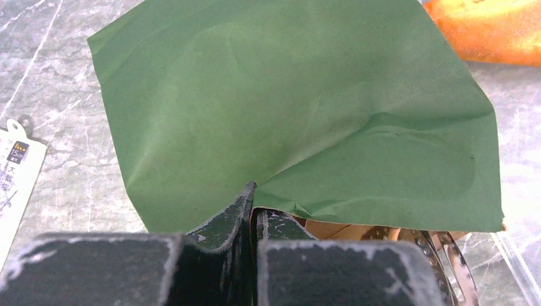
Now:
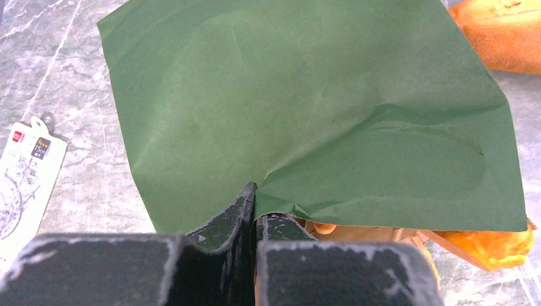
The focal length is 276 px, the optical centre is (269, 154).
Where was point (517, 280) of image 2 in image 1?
[502, 260]
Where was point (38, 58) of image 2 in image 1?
[15, 60]
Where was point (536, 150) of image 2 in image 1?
[510, 136]
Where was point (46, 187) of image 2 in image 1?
[24, 192]
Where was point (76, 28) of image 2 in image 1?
[56, 29]
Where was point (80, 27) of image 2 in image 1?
[61, 29]
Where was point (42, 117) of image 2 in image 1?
[19, 120]
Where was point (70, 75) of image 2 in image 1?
[50, 77]
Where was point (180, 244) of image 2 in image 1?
on the gripper
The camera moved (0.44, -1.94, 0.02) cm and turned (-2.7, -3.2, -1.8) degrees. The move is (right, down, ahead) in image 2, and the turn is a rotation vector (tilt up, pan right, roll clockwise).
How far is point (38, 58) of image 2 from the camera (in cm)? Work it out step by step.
Match in image 1: (15, 60)
Lens distortion: small
With the camera's turn undone = (15, 60) rotated by (2.7, 3.2, 1.8) degrees = (41, 43)
Disparity in y = 43 − 58 = -15 px
Pixels from centre = 43 − 154 = -111 px
Depth = (focal length × move down − pixels from centre × move ahead) ÷ disparity = (276 × (-1.94) − (-111) × 0.02) ÷ (-15) = (-535.44 − (-2.22)) ÷ (-15) = -533.22 ÷ (-15) = 35.5 cm
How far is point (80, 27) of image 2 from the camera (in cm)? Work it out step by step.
Match in image 1: (61, 29)
Lens distortion: small
With the camera's turn undone = (61, 29) rotated by (2.7, 3.2, 1.8) degrees = (84, 12)
Disparity in y = 12 − 27 = -15 px
Pixels from centre = 12 − 154 = -142 px
Depth = (focal length × move down − pixels from centre × move ahead) ÷ disparity = (276 × (-1.94) − (-142) × 0.02) ÷ (-15) = (-535.44 − (-2.84)) ÷ (-15) = -532.6 ÷ (-15) = 35.5 cm
